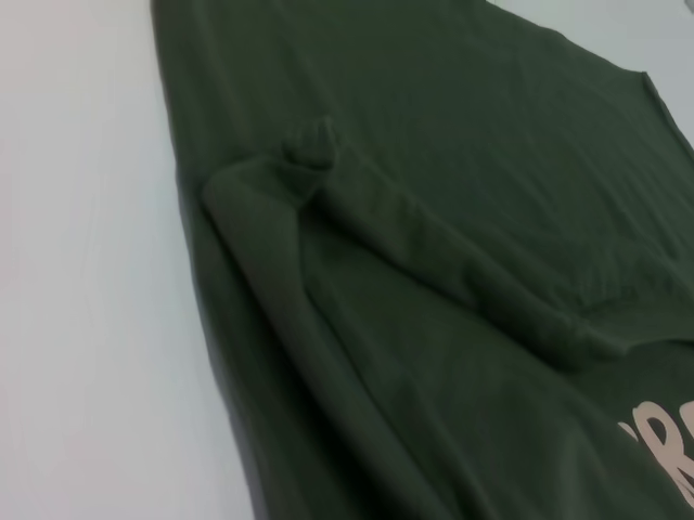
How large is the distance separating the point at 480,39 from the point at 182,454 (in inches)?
15.15

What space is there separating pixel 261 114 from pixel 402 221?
0.078 meters

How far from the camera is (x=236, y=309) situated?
0.221 m

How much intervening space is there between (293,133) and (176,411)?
14.2 cm

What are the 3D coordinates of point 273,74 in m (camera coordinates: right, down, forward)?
(-0.031, -0.089, 0.310)

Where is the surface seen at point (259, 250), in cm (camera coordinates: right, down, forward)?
(-2.9, -0.5, 23.6)

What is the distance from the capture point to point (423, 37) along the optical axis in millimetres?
422

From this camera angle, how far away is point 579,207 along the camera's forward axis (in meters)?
0.406

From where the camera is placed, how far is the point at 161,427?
0.185 metres

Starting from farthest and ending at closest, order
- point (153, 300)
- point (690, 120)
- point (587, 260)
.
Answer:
point (690, 120)
point (587, 260)
point (153, 300)

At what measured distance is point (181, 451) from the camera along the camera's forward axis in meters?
0.184

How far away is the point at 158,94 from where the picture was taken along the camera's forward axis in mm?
260

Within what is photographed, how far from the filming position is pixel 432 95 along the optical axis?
38.6cm

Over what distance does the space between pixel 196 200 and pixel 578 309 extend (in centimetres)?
20.3

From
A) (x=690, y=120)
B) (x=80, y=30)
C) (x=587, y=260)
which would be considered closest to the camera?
(x=80, y=30)

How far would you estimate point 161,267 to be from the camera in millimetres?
215

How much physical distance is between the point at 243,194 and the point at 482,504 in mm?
138

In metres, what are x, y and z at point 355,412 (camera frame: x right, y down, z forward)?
(0.005, 0.049, 0.217)

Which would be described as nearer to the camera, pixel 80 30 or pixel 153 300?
pixel 153 300

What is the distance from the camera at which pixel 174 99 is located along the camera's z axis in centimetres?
26.3

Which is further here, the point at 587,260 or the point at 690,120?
the point at 690,120

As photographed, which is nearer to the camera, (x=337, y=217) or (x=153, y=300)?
(x=153, y=300)

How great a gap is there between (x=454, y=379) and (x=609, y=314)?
0.442 ft
